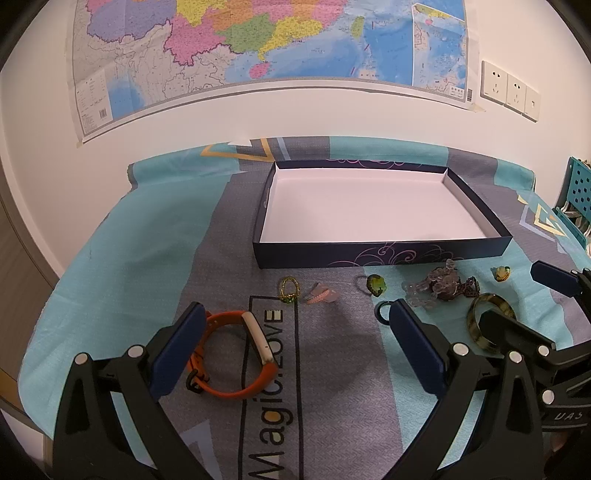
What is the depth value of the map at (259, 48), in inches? about 11.2 inches
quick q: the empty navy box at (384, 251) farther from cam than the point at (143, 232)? no
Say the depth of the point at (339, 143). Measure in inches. about 15.1 inches
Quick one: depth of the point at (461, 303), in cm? about 16.5 centimeters
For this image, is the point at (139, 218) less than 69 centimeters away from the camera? yes
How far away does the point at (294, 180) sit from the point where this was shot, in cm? about 34.0 centimeters
